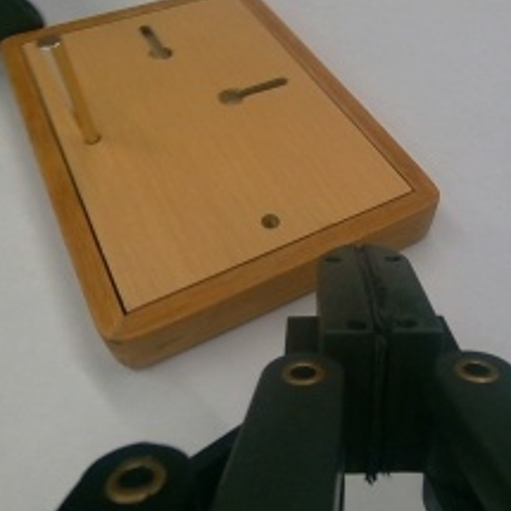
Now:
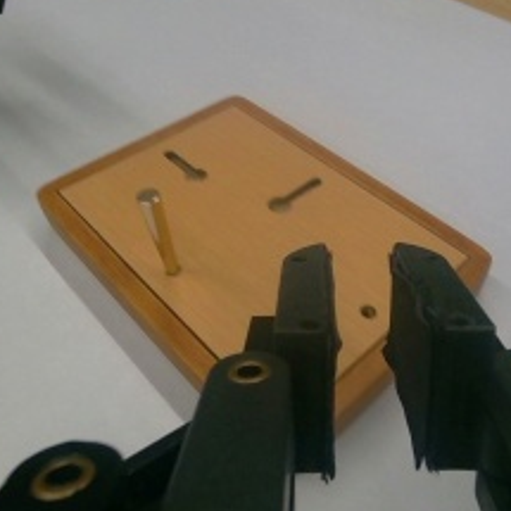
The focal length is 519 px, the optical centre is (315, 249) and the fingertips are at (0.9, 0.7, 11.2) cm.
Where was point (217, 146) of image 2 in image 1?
[197, 29]
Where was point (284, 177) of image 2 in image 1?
[250, 71]
